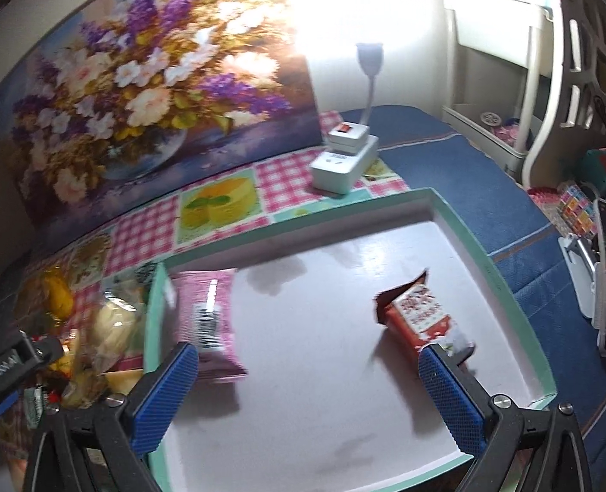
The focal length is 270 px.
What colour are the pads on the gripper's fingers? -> Blue
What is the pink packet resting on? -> A shallow white tray
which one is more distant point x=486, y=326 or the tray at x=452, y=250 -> tray at x=452, y=250
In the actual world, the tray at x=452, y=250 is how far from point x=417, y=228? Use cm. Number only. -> 4.3
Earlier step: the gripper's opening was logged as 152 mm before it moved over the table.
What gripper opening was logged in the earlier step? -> 152 mm
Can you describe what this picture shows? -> A gripper with two blue-padded fingers is over a shallow white tray holding a pink packet and a small red and white box, with a flower painting behind it.
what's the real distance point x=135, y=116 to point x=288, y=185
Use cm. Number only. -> 26.6
